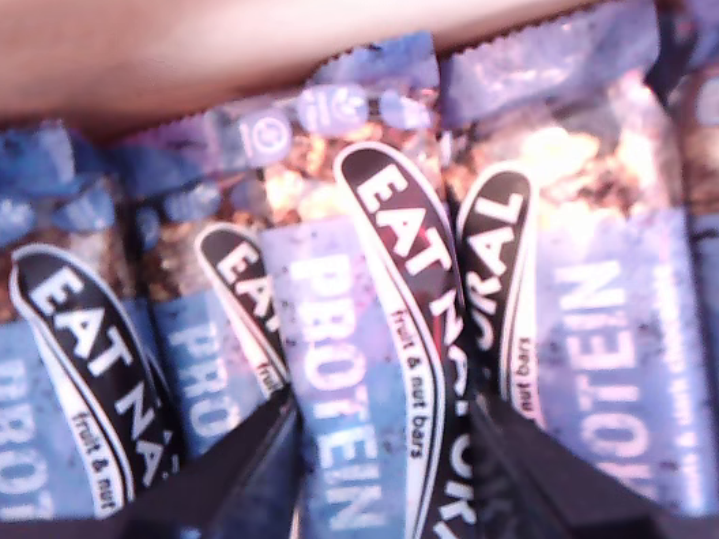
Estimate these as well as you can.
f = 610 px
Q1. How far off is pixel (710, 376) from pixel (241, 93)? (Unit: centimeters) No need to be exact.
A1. 10 cm

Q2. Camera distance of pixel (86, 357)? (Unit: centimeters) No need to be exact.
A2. 12 cm

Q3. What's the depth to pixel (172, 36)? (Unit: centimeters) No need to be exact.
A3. 9 cm

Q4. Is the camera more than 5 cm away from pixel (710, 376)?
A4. yes

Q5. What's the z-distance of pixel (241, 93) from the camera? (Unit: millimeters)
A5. 122 mm

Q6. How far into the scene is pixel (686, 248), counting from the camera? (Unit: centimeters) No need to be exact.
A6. 10 cm

